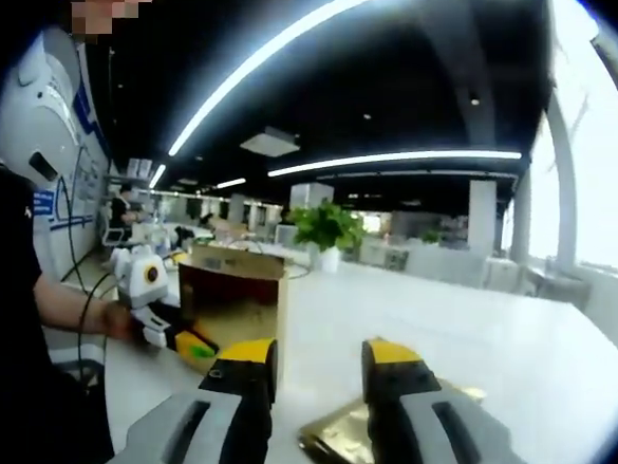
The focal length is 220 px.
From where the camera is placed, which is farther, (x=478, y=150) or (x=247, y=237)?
(x=478, y=150)

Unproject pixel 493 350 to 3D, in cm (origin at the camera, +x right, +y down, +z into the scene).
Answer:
(37.1, 23.5, 28.6)

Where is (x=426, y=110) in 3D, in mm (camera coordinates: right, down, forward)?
(1644, -1754, 2536)

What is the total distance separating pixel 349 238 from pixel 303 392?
2.591 ft

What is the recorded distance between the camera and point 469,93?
72.62 inches

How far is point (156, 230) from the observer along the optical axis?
80.7 centimetres

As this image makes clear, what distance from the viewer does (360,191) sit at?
5.820m

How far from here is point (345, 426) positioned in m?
0.145

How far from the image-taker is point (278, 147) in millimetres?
4240

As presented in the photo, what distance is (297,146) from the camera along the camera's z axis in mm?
4168

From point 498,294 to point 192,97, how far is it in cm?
410.7

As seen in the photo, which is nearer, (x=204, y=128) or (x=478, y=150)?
(x=478, y=150)

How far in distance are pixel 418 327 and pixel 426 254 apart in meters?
0.790

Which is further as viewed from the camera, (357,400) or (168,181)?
(168,181)

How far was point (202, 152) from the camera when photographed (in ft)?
15.744

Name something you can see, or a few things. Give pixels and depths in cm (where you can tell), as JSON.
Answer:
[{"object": "counter", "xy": [510, 356]}, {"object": "mask box", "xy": [233, 303], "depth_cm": 21.5}]

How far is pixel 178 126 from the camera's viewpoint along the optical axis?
3539mm

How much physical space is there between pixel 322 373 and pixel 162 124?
4887 mm
